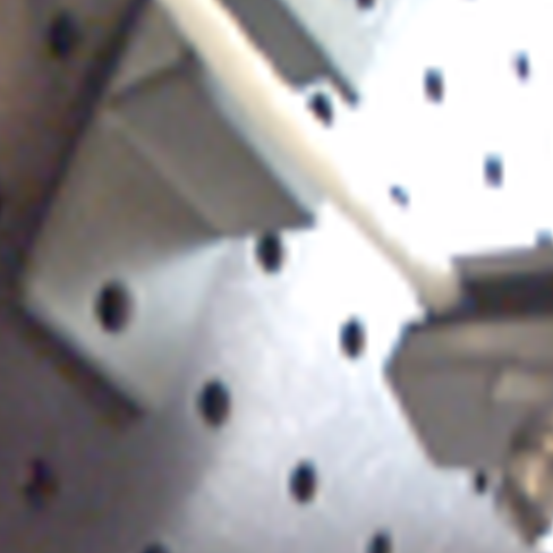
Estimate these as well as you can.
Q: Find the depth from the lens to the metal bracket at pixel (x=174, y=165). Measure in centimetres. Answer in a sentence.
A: In this image, the depth of the metal bracket at pixel (x=174, y=165) is roughly 14.2 cm.
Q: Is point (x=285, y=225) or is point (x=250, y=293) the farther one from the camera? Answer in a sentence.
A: Comparing how far point (x=285, y=225) and point (x=250, y=293) are from the camera, the farther is point (x=250, y=293).
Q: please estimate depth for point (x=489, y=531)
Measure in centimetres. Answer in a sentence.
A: Seen from the camera, point (x=489, y=531) lies at a depth of 20.4 cm.
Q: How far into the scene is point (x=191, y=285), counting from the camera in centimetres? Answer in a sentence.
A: Looking through the camera, point (x=191, y=285) is about 14.9 cm away.
